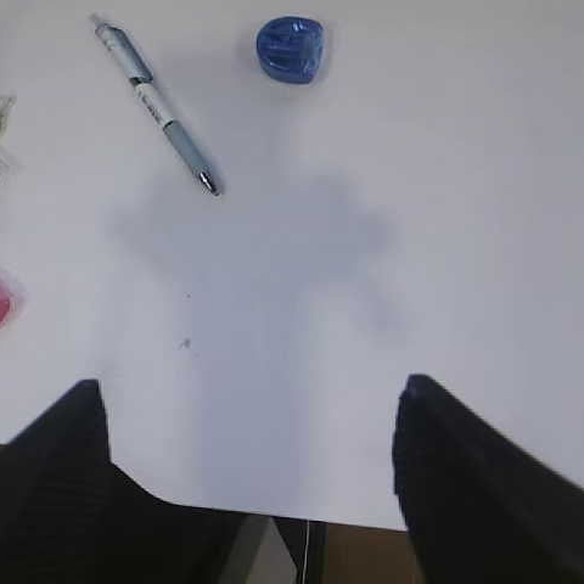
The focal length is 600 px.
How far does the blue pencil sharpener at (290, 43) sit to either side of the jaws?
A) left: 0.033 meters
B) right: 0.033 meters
B) right: 0.033 meters
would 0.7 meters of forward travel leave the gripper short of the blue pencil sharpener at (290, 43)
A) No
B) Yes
A) No
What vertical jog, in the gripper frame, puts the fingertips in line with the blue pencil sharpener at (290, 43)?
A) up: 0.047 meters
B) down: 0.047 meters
A) up: 0.047 meters
